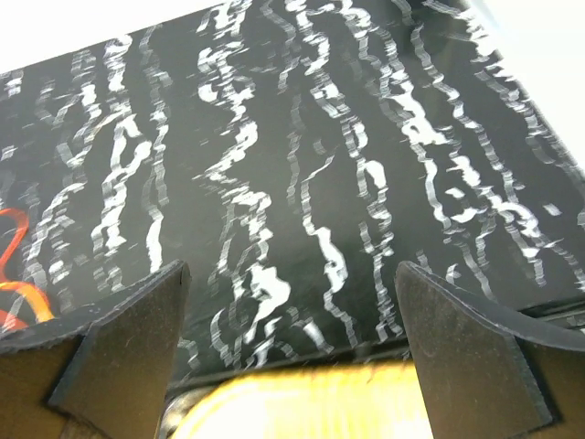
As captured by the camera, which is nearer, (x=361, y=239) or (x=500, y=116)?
(x=361, y=239)

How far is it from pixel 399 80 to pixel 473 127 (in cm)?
8.2

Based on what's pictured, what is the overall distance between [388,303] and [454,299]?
164mm

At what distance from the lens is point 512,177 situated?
0.927 feet

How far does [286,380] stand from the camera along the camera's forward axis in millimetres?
197

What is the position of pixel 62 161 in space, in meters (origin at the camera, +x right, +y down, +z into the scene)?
(-0.239, -0.063, 0.363)

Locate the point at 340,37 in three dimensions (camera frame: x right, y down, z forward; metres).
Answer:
(0.046, -0.194, 0.372)

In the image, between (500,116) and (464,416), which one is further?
(500,116)

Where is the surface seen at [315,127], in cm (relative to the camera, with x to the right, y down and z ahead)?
(1.8, -8.9, 33.1)

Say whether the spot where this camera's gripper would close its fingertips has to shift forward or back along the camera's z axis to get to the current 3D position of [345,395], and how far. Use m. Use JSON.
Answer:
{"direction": "forward", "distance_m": 0.041}

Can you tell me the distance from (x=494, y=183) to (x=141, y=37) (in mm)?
416

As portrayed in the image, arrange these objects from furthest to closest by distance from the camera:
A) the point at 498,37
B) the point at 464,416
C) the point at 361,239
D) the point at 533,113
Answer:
the point at 498,37 → the point at 533,113 → the point at 361,239 → the point at 464,416

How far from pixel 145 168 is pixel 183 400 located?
20.9 centimetres

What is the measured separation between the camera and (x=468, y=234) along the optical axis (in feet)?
0.89

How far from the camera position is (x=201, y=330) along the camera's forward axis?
27.2 cm

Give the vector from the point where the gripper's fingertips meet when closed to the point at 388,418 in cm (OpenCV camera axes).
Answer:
(4.9, 8.1, 3.4)

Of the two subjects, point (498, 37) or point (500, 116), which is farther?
point (498, 37)

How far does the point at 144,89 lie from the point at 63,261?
0.20m

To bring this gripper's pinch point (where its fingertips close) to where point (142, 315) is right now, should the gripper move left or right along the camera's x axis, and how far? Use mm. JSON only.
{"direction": "left", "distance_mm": 43}

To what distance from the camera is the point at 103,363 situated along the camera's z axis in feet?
0.27

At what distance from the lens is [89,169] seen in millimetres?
353

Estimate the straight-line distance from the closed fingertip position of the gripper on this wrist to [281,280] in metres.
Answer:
0.13

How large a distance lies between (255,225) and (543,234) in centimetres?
22.0

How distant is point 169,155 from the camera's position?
0.34 meters

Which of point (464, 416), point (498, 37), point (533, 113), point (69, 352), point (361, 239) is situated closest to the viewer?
point (69, 352)

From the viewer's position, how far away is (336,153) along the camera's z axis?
12.46 inches

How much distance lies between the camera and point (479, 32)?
34.8cm
